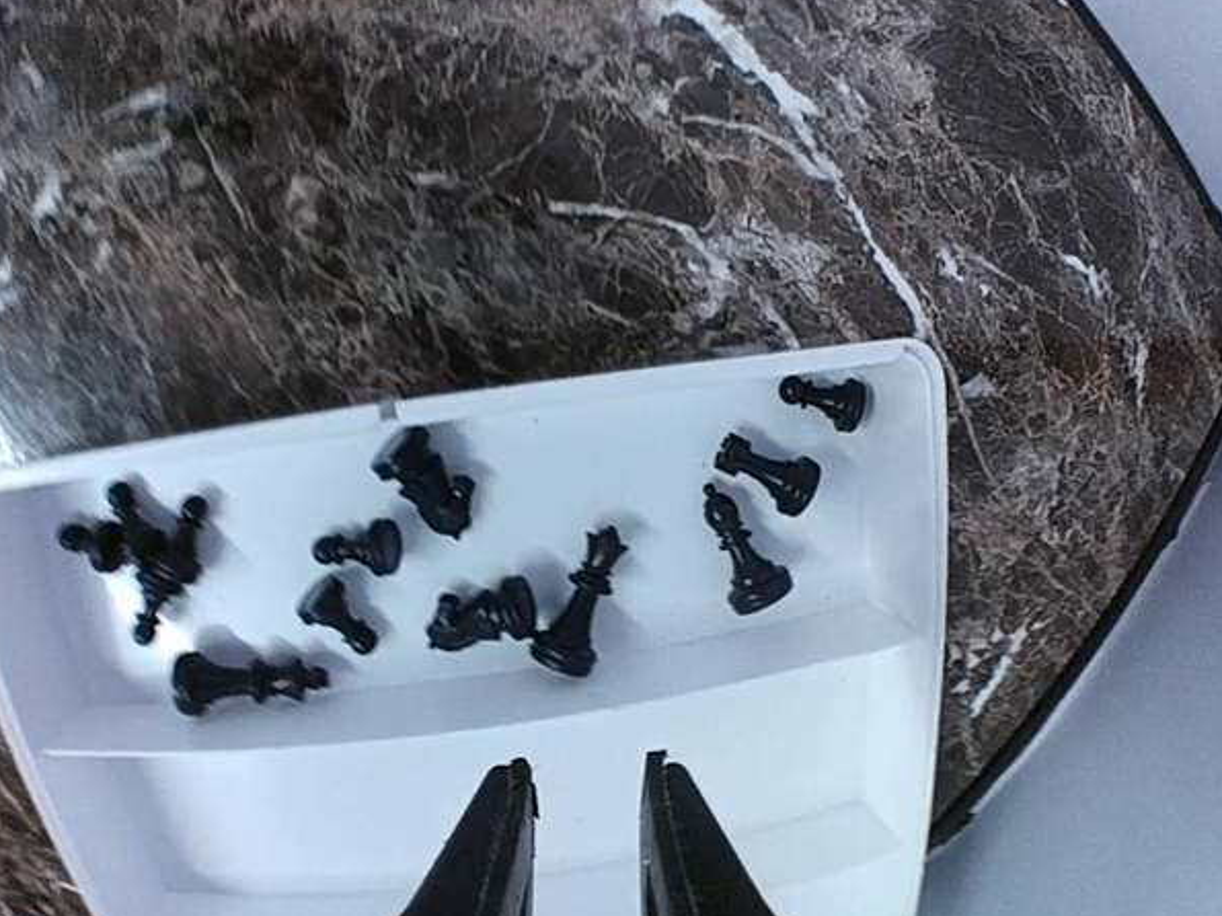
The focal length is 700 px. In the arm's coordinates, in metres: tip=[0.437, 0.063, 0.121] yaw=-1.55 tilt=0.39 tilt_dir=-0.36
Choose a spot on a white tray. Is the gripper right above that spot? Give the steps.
White tray: pixel (245, 816)
Spot straight below the gripper: (535, 599)
Offset right in the image ≈ -0.099 m
Offset up in the image ≈ -0.080 m
Image right, in the arm's axes = (cos(yaw), sin(yaw)) = (cos(-1.55), sin(-1.55)) = (0.021, -1.000)
Image up, in the arm's axes = (-sin(yaw), cos(yaw)) = (1.000, 0.021)
Move = offset right × image right + offset up × image up = -0.099 × (0.021, -1.000) + (-0.080) × (1.000, 0.021) = (-0.082, 0.097) m
New position = tip + move = (0.437, 0.063) + (-0.082, 0.097) = (0.355, 0.160) m
Length of the move = √((-0.082)² + 0.097²) = 0.127 m
Lined up (within 0.02 m)? 0.127 ≥ 0.02, so no
